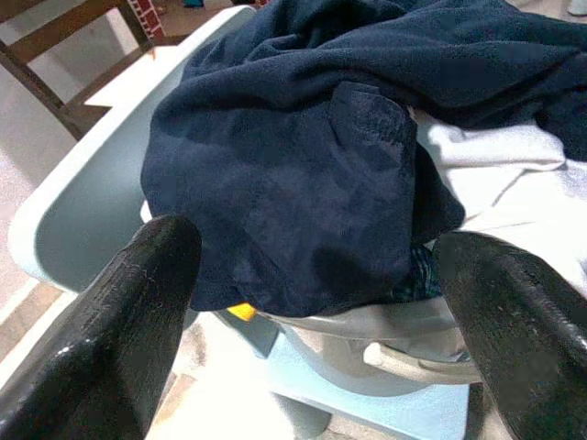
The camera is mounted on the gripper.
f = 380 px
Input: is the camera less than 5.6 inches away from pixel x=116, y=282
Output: Yep.
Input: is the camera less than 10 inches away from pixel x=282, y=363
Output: Nope.
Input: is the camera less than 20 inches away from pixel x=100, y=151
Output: Yep.
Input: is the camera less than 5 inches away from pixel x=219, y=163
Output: Nope.
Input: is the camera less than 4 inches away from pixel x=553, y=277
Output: Yep.
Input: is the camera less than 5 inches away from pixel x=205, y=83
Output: Nope.
